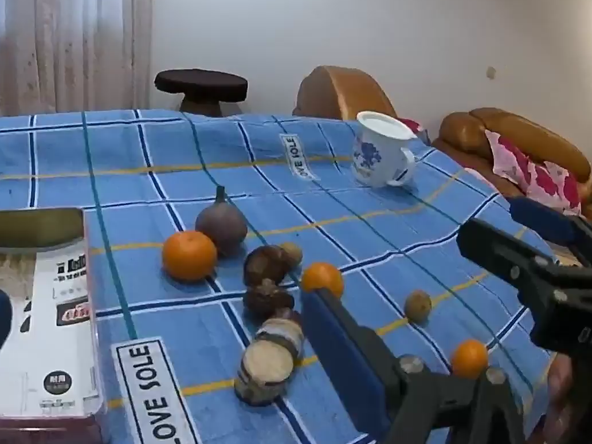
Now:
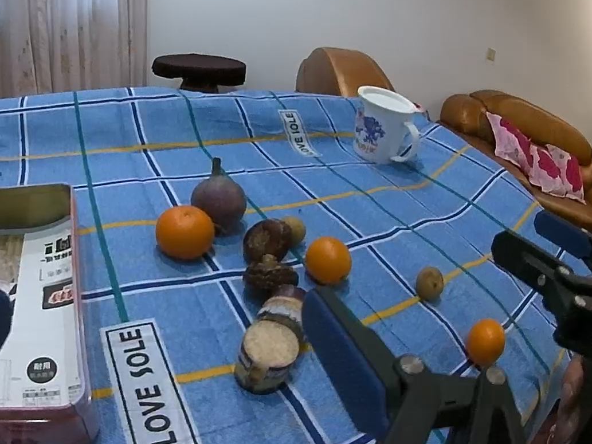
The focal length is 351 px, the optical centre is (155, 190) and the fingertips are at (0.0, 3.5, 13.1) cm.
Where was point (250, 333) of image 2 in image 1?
[249, 351]
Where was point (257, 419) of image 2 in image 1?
[254, 428]
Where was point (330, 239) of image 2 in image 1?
[324, 264]
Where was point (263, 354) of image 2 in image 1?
[261, 370]
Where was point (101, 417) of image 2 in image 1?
[113, 426]
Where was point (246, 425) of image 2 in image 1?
[244, 434]
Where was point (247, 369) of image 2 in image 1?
[245, 384]
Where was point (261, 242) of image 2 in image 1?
[260, 267]
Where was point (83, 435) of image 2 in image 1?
[97, 441]
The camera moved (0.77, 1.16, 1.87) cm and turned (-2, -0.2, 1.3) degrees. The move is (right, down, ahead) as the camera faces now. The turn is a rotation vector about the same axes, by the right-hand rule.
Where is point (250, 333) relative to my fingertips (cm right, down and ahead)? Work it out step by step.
Match in image 1: (249, 351)
Lens distortion: too large to triangulate
Estimated depth ≈ 17.9 cm
Right of the camera ≈ 5.3 cm
Down from the camera ≈ 7.9 cm
From the fingertips = (right, down, depth) − fingertips = (5.3, 7.9, 17.9) − (0.0, 3.5, 13.1) = (5.3, 4.4, 4.8) cm
Between the fingers? no
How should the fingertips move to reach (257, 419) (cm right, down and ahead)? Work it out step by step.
Match in image 1: (254, 428)
Lens distortion: too large to triangulate
Estimated depth ≈ 15.5 cm
Right of the camera ≈ 5.5 cm
Down from the camera ≈ 12.4 cm
From the fingertips = (right, down, depth) − fingertips = (5.5, 12.4, 15.5) − (0.0, 3.5, 13.1) = (5.5, 8.9, 2.4) cm
Between the fingers? no
